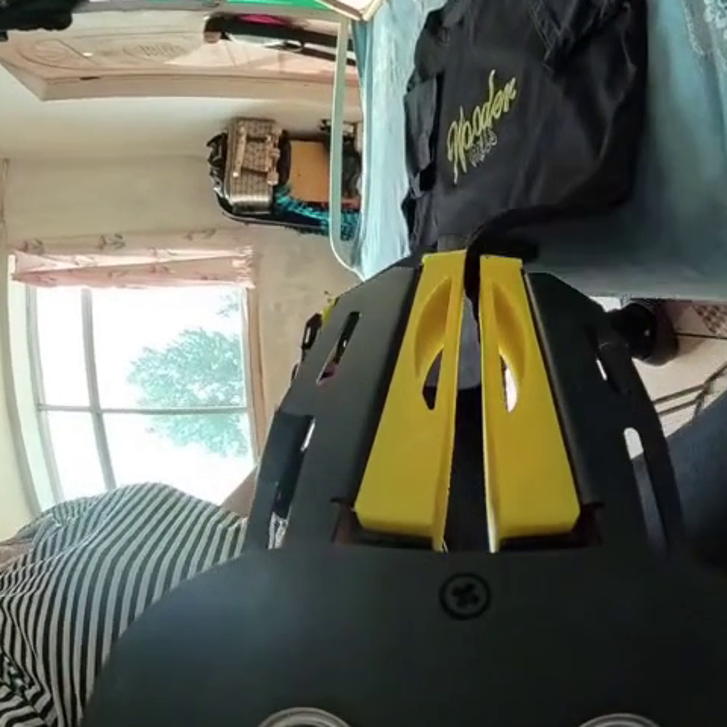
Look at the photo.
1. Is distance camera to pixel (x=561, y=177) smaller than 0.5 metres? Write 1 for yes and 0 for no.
1
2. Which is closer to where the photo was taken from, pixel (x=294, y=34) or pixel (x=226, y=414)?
Pixel (x=294, y=34)
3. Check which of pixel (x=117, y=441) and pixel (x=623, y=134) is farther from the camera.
Pixel (x=117, y=441)
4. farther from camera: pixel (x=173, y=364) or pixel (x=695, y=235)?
Pixel (x=173, y=364)
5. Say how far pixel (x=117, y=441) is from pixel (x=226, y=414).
1.31 metres
